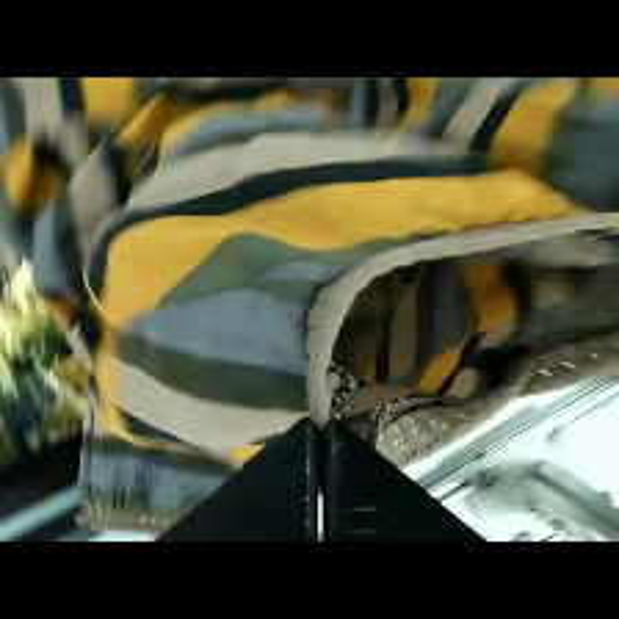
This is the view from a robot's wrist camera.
| distance from camera to pixel [357, 523] | 0.108 m |
| depth reading for pixel [407, 512] | 0.106 m |
| farther of pixel [393, 476] and pixel [327, 432] | Pixel [327, 432] |
| pixel [371, 479] z distance from camera | 0.118 m |
| pixel [443, 509] depth | 0.108 m |
| pixel [424, 504] observed depth | 0.109 m |
| pixel [371, 479] distance from pixel [424, 504] | 0.012 m |
